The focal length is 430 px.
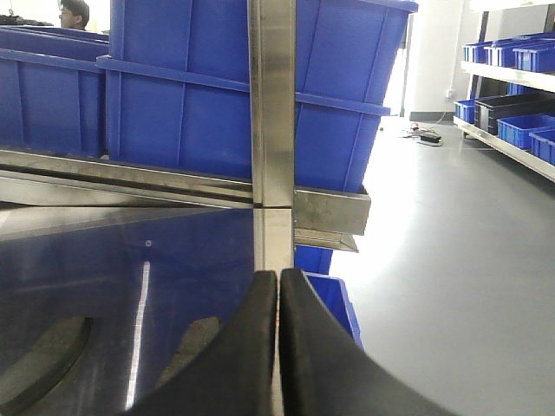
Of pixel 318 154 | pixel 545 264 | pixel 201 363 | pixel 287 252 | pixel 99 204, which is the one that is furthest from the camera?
pixel 545 264

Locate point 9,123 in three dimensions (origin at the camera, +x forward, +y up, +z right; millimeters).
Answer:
(751, 124, -466)

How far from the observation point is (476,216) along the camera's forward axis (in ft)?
9.112

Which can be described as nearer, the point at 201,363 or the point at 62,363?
the point at 201,363

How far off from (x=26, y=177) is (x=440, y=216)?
8.435 feet

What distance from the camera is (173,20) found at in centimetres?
65.2

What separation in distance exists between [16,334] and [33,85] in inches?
19.60

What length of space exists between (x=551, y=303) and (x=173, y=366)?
2.099 metres

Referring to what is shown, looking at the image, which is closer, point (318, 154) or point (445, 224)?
point (318, 154)

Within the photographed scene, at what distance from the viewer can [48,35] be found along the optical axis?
3.290 feet

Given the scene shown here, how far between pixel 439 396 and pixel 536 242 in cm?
143.8

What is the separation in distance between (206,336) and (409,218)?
2575 mm

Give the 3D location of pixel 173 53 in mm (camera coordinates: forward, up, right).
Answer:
(670, 221, -162)

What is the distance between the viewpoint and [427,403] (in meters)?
0.062

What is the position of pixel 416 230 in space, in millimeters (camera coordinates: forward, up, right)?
(2597, -221, 840)

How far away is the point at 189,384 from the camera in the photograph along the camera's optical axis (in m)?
0.067

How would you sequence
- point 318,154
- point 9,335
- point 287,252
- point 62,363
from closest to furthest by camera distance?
point 62,363, point 9,335, point 287,252, point 318,154

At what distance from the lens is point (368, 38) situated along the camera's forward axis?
0.659m

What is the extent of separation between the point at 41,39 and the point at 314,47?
69.7 cm

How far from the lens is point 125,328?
1.255 ft

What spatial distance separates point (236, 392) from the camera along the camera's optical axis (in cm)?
6.5

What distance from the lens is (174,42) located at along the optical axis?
0.664 metres

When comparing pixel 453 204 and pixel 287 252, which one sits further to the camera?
pixel 453 204
